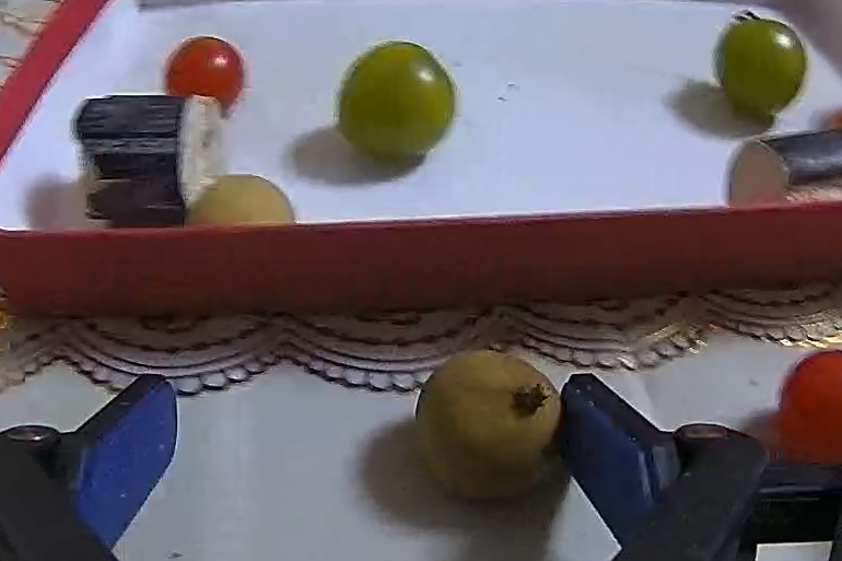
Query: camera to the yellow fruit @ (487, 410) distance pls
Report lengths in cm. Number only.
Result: 13.4
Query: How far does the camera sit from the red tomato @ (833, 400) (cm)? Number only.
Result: 14.4
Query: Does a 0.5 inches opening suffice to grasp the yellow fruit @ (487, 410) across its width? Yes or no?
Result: No
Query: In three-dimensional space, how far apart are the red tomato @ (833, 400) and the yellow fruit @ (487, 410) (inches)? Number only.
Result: 3.0
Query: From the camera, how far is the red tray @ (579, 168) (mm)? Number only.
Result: 240
